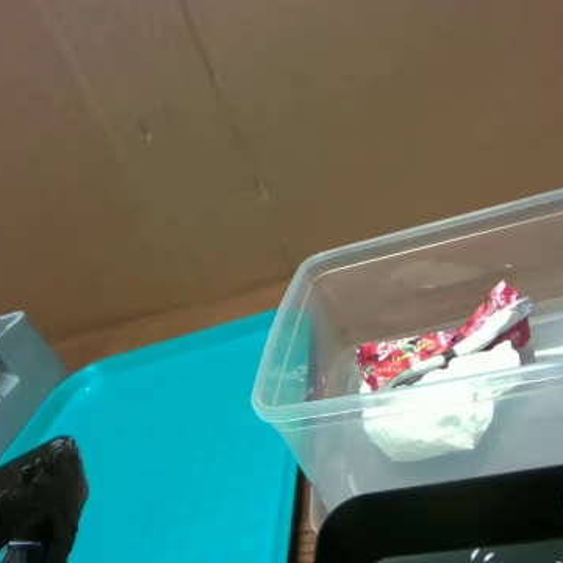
Query: According to the camera on the gripper, do we move up or down to point at the teal tray at (191, 468)? Use a full sentence.
Result: To point straight at the teal tray at (191, 468), the robot's hand shifts in its camera picture down.
Query: Looking at the gripper, is the teal tray at (191, 468) off to its left or its right? Use a full sentence.
Result: Aligning the TCP with the teal tray at (191, 468) requires a shift to the left.
Query: In gripper-forward terms, how far away is the teal tray at (191, 468) from the tips? Round it. Use a full sentence.
Result: Looking down the gripper's axis, the fingertips are behind the teal tray at (191, 468) by 9 in.
